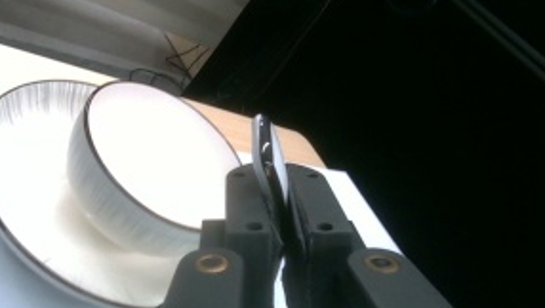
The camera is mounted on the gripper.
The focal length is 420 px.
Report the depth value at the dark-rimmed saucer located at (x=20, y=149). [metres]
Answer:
0.24 metres
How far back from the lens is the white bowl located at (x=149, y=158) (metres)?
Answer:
0.28 metres
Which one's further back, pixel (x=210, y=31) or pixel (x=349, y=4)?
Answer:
pixel (x=210, y=31)
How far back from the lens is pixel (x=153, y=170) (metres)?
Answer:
0.28 metres
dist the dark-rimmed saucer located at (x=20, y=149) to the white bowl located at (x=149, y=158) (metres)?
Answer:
0.08 metres
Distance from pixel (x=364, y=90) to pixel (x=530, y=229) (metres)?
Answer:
0.64 metres
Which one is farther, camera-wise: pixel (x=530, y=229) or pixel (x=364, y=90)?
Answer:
pixel (x=364, y=90)
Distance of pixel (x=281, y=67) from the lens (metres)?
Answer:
1.50 metres
